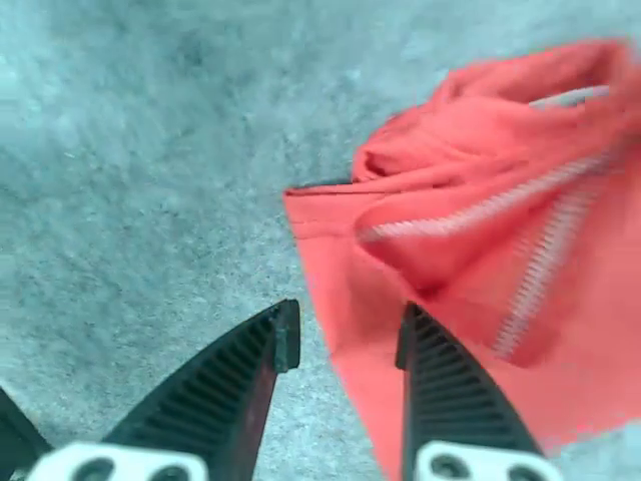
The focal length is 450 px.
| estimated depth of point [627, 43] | 5.2 in |
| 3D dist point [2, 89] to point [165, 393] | 5.1 in |
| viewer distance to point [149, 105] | 6.1 in |
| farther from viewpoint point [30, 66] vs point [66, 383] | Point [66, 383] |
